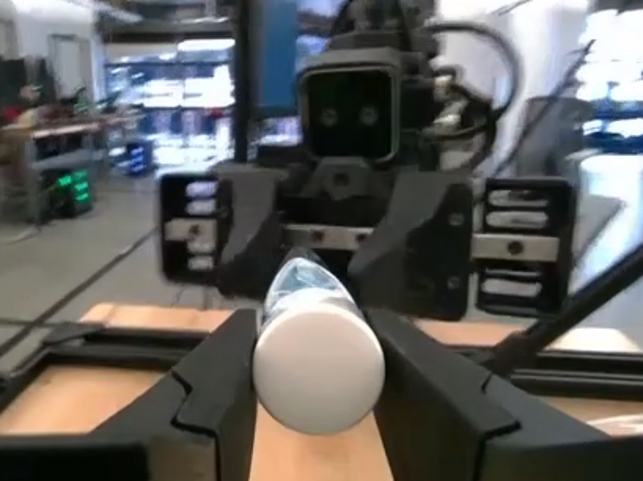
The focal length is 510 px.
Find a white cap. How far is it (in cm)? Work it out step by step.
Position in the image: (316, 357)
Opposite edges: (319, 304), (319, 433)
Span in pixels = 433 - 304 = 129 px
Physical span ~ 2.2 cm
Depth = focal length * physical span / span in pixels = 510 * 2.2 / 129 = 8.7 cm
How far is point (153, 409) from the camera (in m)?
0.065
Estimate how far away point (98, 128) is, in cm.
541.5
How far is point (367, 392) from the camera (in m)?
0.085
